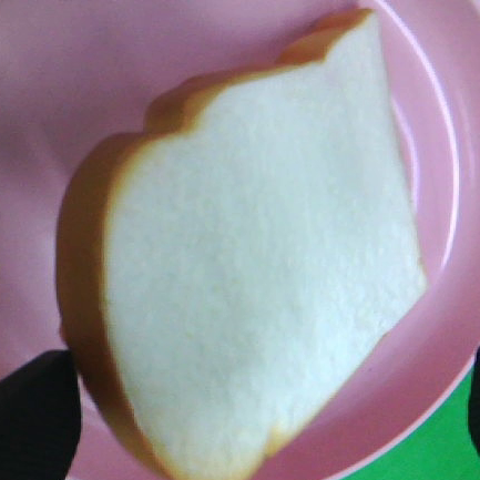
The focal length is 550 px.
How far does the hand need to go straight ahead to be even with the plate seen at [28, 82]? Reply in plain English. Along where the gripper points, the separation between its tips and the plate seen at [28, 82] is 5.6 centimeters.
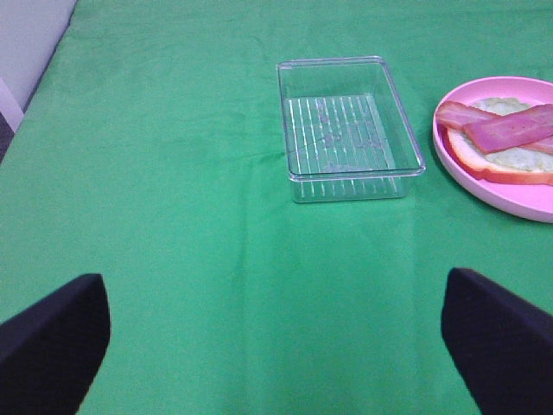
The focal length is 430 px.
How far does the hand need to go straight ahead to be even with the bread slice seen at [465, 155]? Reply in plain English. Along where the gripper points, the separation between its tips and the bread slice seen at [465, 155] is 33.5 centimeters.
